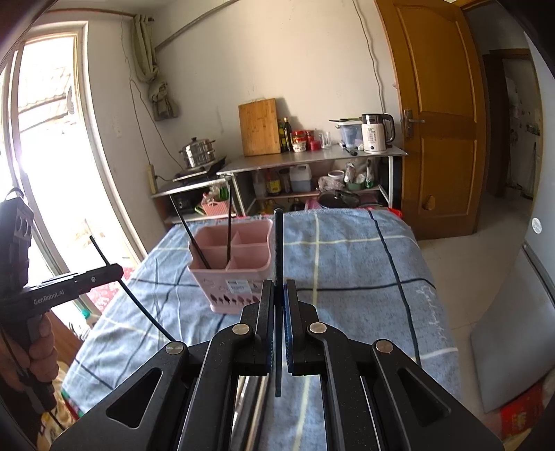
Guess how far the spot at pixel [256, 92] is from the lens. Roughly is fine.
55 in
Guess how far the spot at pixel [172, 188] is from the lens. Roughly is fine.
57 in
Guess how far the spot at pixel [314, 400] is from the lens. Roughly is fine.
8 in
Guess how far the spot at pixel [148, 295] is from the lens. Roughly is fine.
18 in
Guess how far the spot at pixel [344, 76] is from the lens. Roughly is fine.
48 in
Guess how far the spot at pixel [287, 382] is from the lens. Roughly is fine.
10 in
